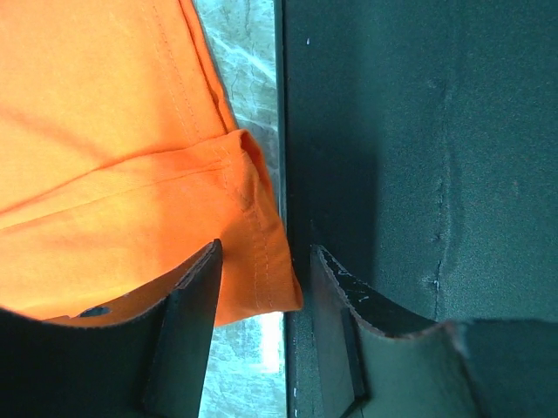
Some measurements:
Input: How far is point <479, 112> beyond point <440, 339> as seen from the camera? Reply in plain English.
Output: About 9.2 centimetres further away.
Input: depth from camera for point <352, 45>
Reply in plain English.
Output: 13.4 centimetres, roughly.
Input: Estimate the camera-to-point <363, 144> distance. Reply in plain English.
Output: The camera is 13.8 centimetres from point <363, 144>.
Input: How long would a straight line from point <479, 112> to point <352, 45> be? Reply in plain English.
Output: They're about 5.5 centimetres apart.
